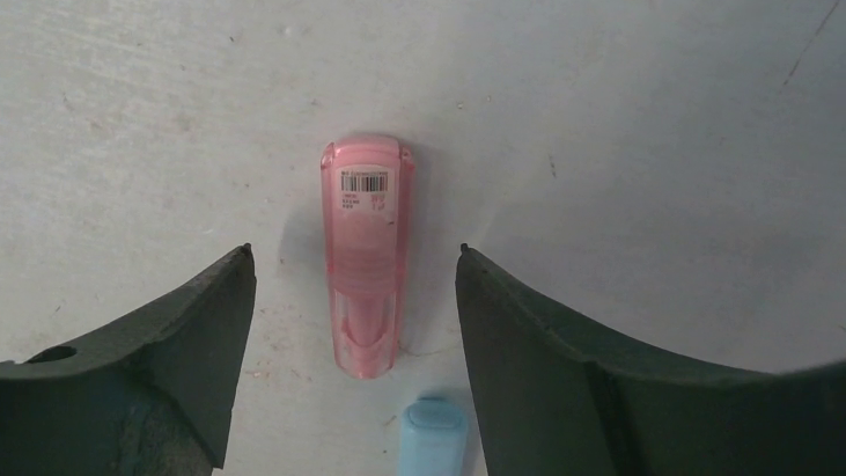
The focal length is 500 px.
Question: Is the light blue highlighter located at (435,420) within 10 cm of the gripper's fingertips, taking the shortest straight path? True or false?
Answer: true

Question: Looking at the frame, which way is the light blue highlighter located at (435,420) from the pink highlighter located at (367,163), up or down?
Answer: down

